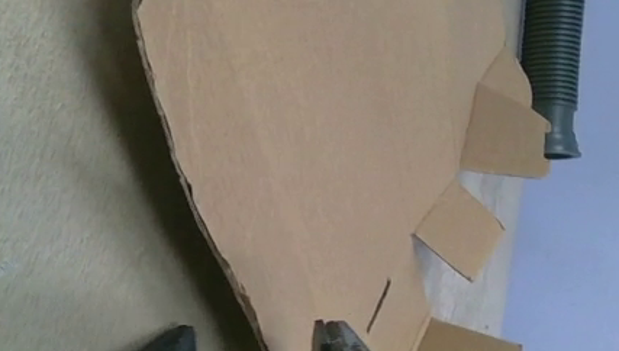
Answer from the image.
In this image, is the spot at pixel column 92, row 345 over 20 centimetres away from the camera?
1. Yes
2. No
2

For the spot at pixel column 296, row 128 and the spot at pixel column 42, row 122, whose distance to the camera is larger?
1. the spot at pixel column 296, row 128
2. the spot at pixel column 42, row 122
1

When you look at this photo, can you tell me which of the two, the spot at pixel column 584, row 298 or the spot at pixel column 155, row 292, is positioned farther away from the camera that took it?
1. the spot at pixel column 155, row 292
2. the spot at pixel column 584, row 298
2

What's the distance between the spot at pixel column 584, row 298 and the spot at pixel column 531, row 129?
1. 20.1 centimetres
2. 31.9 centimetres
2

distance from the spot at pixel column 42, row 122 to the spot at pixel column 155, row 292?
1. 6.9 centimetres
2. 4.8 centimetres
2

